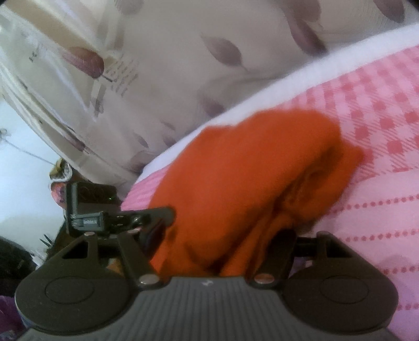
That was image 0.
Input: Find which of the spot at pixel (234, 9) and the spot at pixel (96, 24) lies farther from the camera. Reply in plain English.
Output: I'd go with the spot at pixel (96, 24).
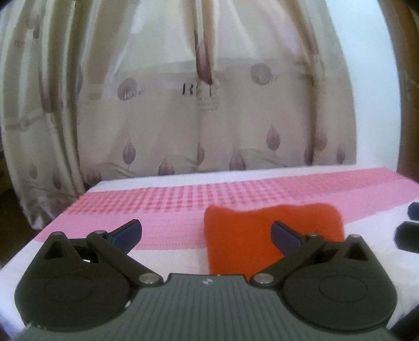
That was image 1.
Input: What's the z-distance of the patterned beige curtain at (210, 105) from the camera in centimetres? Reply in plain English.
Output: Roughly 60.7 cm.
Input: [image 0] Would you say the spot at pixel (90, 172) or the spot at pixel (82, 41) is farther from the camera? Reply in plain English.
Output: Farther: the spot at pixel (90, 172)
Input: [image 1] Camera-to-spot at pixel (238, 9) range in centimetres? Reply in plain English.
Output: Roughly 51.2 cm from the viewpoint.
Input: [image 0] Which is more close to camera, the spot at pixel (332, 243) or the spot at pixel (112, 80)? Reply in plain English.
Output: The closer one is the spot at pixel (332, 243).
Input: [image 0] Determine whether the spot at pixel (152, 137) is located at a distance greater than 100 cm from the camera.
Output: Nope
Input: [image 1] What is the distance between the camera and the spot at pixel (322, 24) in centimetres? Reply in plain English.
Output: The camera is 50.5 cm from the spot at pixel (322, 24).
